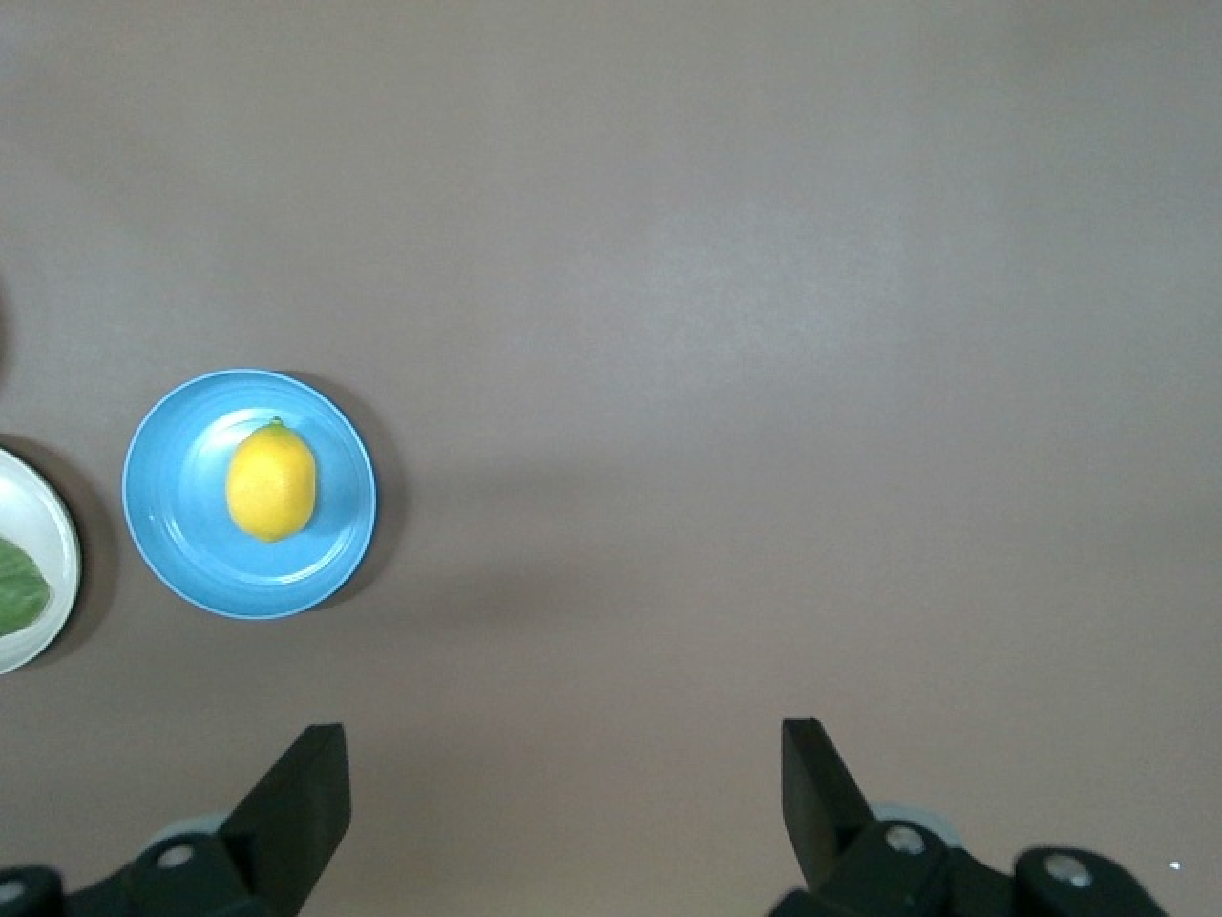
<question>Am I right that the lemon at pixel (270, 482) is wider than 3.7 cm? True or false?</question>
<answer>true</answer>
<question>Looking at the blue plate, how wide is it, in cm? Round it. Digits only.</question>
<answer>20</answer>
